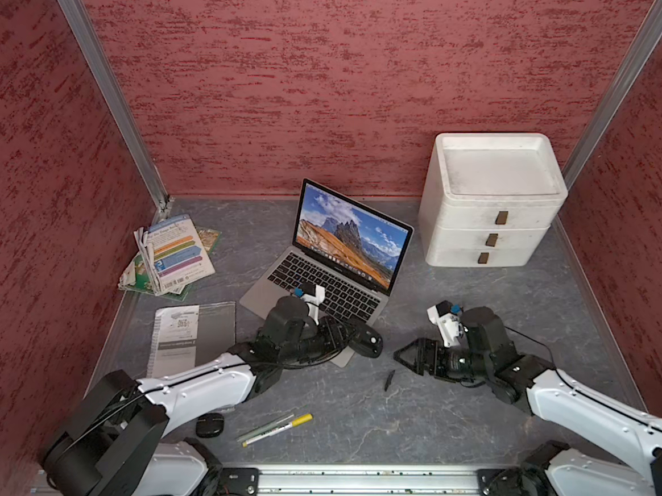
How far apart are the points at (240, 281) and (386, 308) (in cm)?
37.5
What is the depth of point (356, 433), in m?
0.820
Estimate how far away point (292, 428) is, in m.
0.820
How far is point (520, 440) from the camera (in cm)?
81.5
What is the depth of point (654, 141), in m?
0.889
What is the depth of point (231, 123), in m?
1.071
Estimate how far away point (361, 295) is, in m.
1.012
